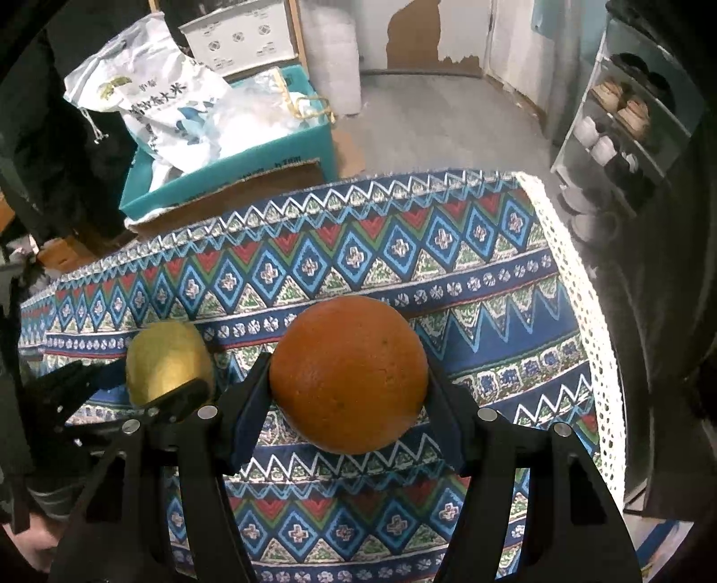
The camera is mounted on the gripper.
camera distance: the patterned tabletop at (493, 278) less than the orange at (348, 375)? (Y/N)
N
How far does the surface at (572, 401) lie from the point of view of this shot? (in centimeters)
14.0 cm
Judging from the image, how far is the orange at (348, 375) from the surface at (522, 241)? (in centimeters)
19.8 cm
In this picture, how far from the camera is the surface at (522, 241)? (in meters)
0.198 m
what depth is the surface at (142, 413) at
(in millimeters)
103 mm
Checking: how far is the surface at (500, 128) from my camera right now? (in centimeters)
86.9 cm
